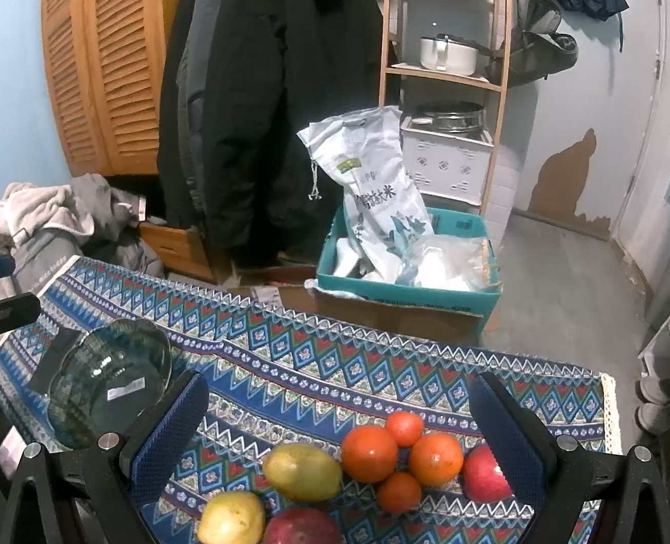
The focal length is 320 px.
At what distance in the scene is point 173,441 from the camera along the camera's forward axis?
76mm

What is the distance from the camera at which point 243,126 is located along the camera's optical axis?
0.555 m

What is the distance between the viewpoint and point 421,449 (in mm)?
287

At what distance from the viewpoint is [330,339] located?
1.422ft

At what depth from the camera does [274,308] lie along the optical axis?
47.2cm

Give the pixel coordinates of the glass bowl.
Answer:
(107, 381)

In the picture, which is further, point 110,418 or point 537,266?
point 537,266

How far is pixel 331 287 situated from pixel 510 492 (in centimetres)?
45.0

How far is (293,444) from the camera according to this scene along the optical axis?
0.287 m

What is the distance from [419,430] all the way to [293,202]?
55.4 centimetres

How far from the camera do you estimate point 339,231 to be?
0.707m

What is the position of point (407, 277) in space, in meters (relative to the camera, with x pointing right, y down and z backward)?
(0.138, 0.010, -0.592)

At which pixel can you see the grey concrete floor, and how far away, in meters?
(558, 274), 1.117 meters

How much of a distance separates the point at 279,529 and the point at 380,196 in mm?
594

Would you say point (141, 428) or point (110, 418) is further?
point (110, 418)

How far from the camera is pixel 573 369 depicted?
13.92 inches

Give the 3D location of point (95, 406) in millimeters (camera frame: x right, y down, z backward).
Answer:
(-371, 200, -350)

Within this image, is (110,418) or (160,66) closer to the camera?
(110,418)

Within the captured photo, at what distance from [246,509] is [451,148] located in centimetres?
75.9
